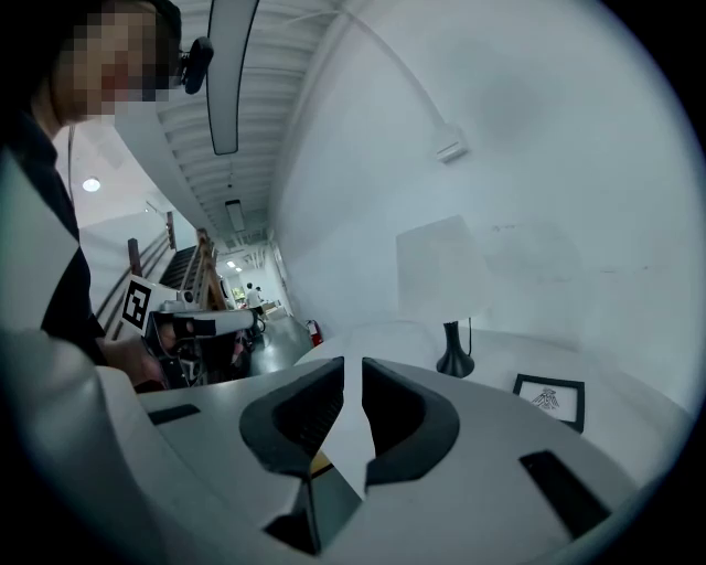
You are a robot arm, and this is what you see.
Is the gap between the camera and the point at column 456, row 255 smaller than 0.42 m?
Yes.
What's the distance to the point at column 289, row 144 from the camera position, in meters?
1.278 m.
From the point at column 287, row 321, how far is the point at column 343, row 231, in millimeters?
3777 mm.
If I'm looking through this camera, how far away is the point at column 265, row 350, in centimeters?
266.9 cm.
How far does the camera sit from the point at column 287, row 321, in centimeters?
408.1 cm.
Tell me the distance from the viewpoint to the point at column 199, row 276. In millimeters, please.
1708 mm.
